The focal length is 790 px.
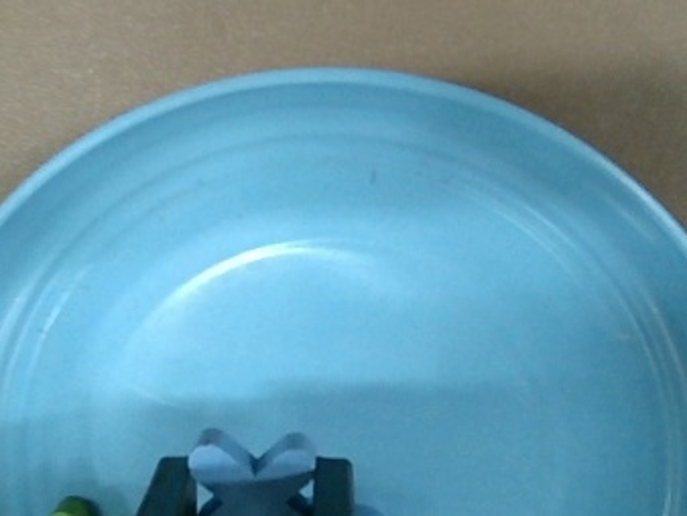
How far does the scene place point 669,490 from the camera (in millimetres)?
192

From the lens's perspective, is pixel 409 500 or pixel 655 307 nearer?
pixel 655 307

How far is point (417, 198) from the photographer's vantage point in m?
0.18

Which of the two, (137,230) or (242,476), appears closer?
(242,476)

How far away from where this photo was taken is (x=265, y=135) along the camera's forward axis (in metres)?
0.18

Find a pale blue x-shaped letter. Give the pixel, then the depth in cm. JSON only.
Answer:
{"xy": [251, 490], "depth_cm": 15.1}

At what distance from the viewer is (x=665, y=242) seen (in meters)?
0.17

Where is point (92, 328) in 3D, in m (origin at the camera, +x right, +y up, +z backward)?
(-0.062, -0.017, -0.192)

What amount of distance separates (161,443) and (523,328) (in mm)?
95

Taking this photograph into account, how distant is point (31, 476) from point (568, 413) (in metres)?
0.14

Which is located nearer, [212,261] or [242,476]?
[242,476]

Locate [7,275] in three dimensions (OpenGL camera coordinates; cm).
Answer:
(-7.8, -0.4, -17.9)

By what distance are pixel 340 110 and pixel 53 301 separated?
3.27 inches

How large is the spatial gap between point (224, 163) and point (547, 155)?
7.2 cm

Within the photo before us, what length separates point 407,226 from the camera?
18.8 centimetres

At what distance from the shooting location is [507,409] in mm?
197

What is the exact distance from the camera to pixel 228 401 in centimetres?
19.7

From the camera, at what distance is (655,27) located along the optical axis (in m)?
0.19
